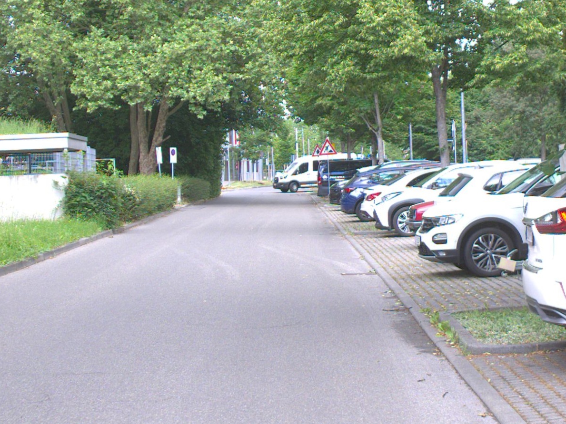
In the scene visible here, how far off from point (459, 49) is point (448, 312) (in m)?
21.7

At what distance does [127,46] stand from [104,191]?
3077 centimetres

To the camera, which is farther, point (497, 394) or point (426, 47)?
point (426, 47)

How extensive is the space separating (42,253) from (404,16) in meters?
11.3

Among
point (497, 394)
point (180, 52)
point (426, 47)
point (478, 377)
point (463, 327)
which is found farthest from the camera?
point (180, 52)

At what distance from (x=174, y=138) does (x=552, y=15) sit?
4259 cm

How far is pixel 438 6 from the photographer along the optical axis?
36890 millimetres

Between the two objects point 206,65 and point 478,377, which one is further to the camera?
point 206,65

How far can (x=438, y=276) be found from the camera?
22540mm

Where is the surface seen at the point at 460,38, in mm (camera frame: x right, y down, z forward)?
(4039, -3918, 36998)

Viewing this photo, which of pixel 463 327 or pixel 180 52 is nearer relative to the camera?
pixel 463 327

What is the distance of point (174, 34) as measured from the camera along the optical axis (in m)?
71.9

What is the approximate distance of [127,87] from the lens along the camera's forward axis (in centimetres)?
7050

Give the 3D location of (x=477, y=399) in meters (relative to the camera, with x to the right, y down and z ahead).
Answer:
(1.34, 1.29, 11.23)

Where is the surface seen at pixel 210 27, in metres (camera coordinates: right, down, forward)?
(-3.17, -8.02, 71.29)

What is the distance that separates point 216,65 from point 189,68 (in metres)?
1.22

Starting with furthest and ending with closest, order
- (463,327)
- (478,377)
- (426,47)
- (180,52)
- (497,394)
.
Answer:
(180,52) > (426,47) > (463,327) > (478,377) > (497,394)

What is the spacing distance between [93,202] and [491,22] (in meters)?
10.7

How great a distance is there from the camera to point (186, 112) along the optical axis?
77852 mm

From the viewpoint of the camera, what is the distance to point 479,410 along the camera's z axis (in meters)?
10.7

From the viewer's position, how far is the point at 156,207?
1913 inches

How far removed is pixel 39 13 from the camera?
70.5 m

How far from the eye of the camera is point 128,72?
70.2m
